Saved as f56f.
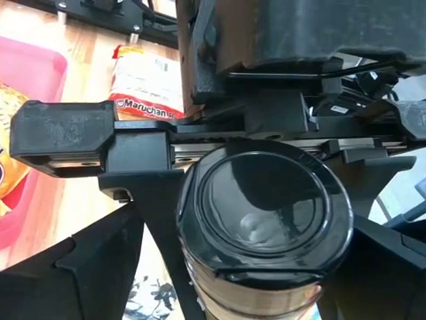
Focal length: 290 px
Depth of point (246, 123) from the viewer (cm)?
around 10.3 cm
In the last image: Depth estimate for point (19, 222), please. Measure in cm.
around 20.2 cm
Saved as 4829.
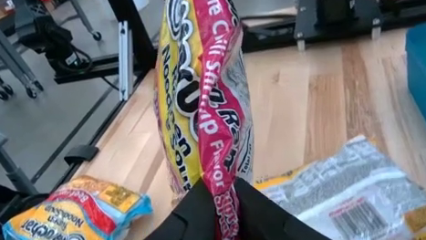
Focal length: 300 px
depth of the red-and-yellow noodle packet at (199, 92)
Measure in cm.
around 9.9 cm
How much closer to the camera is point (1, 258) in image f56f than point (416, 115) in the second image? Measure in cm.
11.5 cm
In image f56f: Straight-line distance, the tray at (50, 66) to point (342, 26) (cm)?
around 28.8 cm
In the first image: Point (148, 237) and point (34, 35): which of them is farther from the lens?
point (34, 35)
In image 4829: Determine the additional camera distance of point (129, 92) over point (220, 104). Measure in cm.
around 46.3 cm
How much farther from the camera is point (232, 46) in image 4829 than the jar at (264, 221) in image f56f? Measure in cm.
3.4 cm
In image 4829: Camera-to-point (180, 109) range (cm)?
around 10.7 cm
